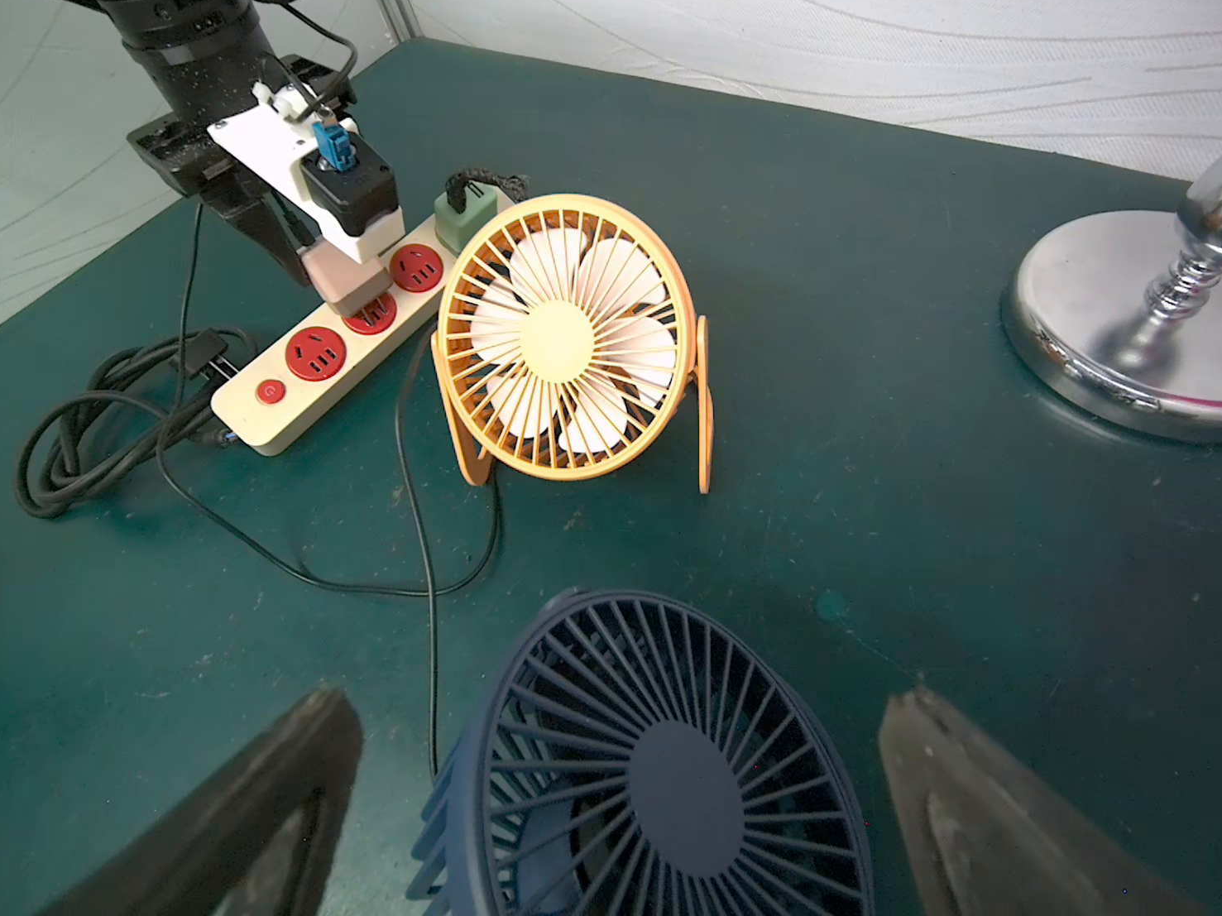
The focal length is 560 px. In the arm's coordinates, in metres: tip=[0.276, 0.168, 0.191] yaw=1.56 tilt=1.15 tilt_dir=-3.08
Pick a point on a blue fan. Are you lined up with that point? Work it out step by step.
Blue fan: pixel (655, 781)
Spot straight below the gripper: (648, 795)
Offset right in the image ~ 0.002 m
Offset up in the image ~ 0.003 m
Image right, in the arm's axes = (cos(yaw), sin(yaw)) = (cos(1.56), sin(1.56)) = (0.011, 1.000)
Image up, in the arm's axes = (-sin(yaw), cos(yaw)) = (-1.000, 0.011)
Move = offset right * image right + offset up * image up = 0.002 * (0.011, 1.000) + 0.003 * (-1.000, 0.011) = (-0.003, 0.002) m
Target = tip + move = (0.276, 0.168) + (-0.003, 0.002) = (0.273, 0.170) m
Length of the move = sqrt((-0.003)**2 + 0.002**2) = 0.004 m
Lined up (within 0.02 m)? 0.004 < 0.02, so yes
